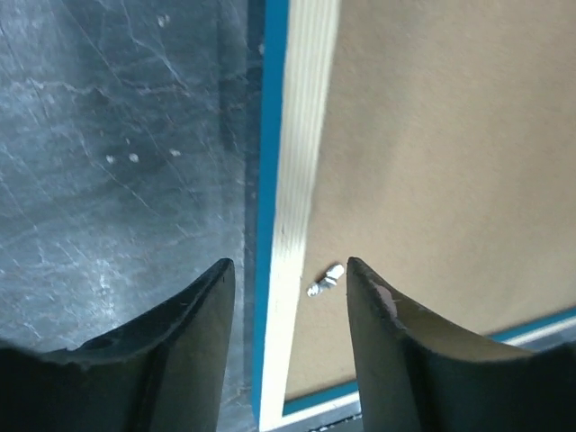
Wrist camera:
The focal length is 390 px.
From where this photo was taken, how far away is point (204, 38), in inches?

Approximately 4.5 in.

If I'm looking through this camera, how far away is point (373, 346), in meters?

Approximately 0.097 m.

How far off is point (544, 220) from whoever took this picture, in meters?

Approximately 0.230 m.

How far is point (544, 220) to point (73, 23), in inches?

Approximately 10.0 in.

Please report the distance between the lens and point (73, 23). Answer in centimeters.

Approximately 10.2 cm.

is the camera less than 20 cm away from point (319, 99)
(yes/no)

Yes.

